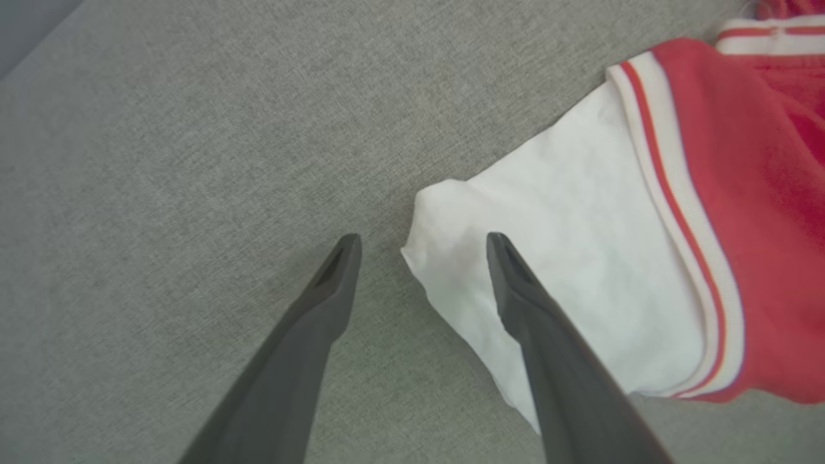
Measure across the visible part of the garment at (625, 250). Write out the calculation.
Real size: about 12.9 cm
Edge pixels: (607, 73), (640, 392)
Apparent size = sqrt((640 - 607)^2 + (392 - 73)^2) = 321 px
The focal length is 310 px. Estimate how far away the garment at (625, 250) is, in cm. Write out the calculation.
Depth = focal length * real size / apparent size = 310 * 12.9 / 321 = 12.5 cm
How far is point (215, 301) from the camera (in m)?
0.133
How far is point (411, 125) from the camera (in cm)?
12.7
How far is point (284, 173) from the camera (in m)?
0.128
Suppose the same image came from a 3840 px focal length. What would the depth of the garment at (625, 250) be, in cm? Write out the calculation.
Depth = focal length * real size / apparent size = 3840 * 12.9 / 321 = 154.3 cm
